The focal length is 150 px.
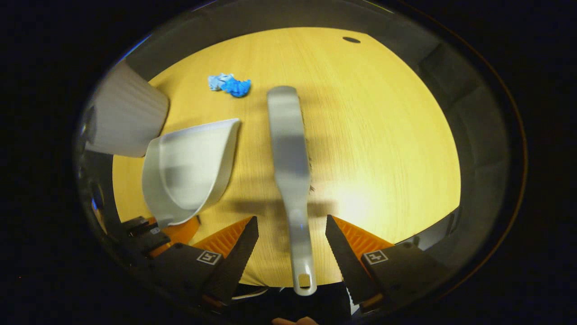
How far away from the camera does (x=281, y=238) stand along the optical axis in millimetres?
169

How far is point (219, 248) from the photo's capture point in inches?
2.93

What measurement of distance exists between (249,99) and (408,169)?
0.28 m

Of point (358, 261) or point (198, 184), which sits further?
point (198, 184)

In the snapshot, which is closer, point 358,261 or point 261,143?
point 358,261

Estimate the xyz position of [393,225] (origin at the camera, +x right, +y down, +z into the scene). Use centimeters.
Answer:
(15.8, 10.1, 15.8)

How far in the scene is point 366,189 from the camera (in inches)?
6.66

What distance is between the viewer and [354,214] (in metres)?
0.17

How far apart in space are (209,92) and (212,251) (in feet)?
0.89

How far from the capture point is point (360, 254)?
0.07 metres

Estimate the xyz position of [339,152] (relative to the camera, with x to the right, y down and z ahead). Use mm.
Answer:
(65, -19, 177)

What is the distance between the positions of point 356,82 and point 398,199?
0.734 feet

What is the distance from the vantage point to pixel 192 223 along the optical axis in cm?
15.6

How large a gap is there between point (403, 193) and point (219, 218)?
0.910 ft

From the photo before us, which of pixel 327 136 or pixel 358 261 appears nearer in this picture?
pixel 358 261

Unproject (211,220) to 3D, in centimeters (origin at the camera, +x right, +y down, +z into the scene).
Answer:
(-11.5, 9.2, 17.6)

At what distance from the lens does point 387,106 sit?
0.597 ft

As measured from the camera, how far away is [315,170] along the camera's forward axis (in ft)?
0.58

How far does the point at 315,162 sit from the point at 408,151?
161mm

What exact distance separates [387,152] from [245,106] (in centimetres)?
22.6

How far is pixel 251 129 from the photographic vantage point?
19.0 cm
